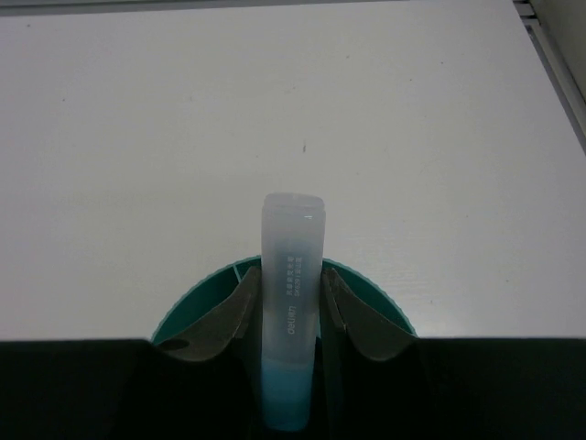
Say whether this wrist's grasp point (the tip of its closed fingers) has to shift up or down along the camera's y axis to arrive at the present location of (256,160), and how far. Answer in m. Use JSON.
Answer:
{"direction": "up", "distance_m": 0.082}

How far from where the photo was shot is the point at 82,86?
382mm

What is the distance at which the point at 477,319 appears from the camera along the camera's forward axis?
280 millimetres

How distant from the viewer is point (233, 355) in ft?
0.224

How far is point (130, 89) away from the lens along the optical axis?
14.98 inches

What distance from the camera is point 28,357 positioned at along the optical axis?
33 millimetres

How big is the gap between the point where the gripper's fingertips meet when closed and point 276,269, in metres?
0.015

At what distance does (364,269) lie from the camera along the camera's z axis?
297 millimetres

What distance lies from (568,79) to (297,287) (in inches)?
18.19

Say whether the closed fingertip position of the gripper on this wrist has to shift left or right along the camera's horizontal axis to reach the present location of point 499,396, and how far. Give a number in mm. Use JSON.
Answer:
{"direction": "right", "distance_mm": 20}

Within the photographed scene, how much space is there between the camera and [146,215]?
1.041 ft

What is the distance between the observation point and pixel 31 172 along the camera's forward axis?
337 mm

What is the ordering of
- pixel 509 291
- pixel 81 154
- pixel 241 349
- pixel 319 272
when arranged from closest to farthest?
pixel 241 349 < pixel 319 272 < pixel 509 291 < pixel 81 154

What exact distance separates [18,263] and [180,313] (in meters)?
0.202

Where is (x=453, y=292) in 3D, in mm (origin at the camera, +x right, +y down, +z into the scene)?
(124, 55, 289)

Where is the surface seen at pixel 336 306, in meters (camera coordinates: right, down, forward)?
(0.010, 0.023, 0.101)

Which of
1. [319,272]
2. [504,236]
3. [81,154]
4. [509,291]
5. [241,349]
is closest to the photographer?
[241,349]

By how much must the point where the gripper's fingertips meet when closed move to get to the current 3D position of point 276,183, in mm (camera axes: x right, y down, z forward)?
(-18, -59, 183)

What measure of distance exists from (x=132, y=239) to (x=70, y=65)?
0.236 metres

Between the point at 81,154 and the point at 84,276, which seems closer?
the point at 84,276

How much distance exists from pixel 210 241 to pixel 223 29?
0.880ft

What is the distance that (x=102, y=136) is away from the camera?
35.5 cm

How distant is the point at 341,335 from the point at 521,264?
28.1 centimetres

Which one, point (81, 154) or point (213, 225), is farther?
point (81, 154)

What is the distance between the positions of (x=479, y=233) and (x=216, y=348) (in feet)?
0.972

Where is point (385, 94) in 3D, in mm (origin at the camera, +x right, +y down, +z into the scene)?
(90, -136, 378)
